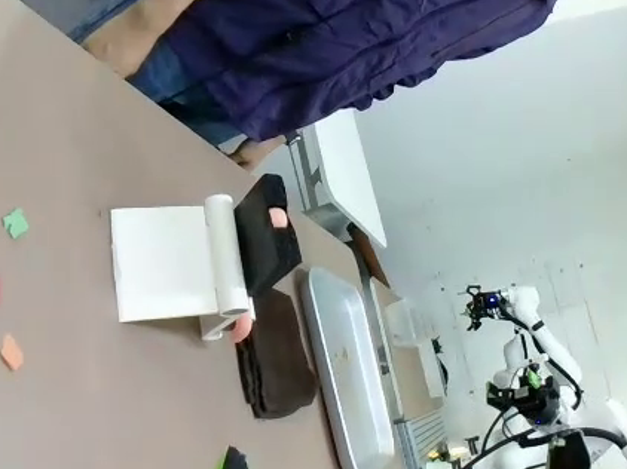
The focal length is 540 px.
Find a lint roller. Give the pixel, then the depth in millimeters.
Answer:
[228, 264], 460 millimeters

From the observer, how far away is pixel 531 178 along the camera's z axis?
3.884 m

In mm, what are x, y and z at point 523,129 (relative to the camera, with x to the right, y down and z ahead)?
(1331, -690, 3236)

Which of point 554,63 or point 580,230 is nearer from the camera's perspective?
point 554,63

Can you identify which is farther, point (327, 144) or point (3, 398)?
point (327, 144)

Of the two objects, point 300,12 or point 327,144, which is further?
point 327,144

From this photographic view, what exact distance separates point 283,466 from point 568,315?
11.642 ft

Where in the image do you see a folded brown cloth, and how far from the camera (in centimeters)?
[275,359], 66.9 centimeters

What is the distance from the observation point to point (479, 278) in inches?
155.29

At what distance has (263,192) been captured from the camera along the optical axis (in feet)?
1.436

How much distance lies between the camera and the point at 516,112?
3.055m

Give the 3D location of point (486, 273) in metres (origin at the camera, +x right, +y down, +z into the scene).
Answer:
(1.305, 0.288, 3.925)

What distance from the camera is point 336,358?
92.5 cm

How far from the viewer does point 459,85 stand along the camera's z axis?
9.150 feet

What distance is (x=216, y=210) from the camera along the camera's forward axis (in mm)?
477

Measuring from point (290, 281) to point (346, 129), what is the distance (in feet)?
3.433

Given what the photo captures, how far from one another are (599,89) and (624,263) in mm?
1391

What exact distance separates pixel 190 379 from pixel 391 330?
6.495 feet

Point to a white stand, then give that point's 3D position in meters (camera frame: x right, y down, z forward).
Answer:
[156,261], at (-0.136, 0.022, 0.454)

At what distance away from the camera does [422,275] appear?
4.142 meters
